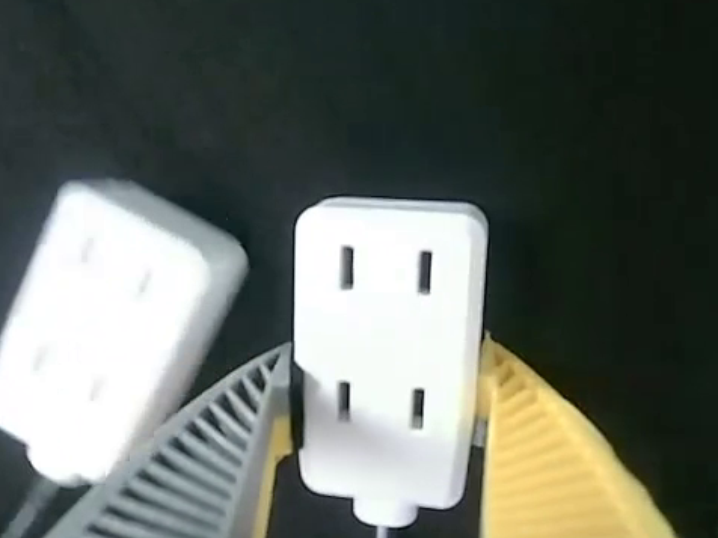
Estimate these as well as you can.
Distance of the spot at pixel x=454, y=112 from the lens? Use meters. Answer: 0.121m
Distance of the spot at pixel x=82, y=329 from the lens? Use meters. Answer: 0.130m
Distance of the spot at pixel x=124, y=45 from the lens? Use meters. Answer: 0.128m
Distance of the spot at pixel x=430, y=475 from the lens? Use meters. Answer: 0.116m
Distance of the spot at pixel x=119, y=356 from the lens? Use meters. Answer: 0.130m
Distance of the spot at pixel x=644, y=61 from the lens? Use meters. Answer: 0.114m
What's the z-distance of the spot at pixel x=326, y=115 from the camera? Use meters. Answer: 0.125m
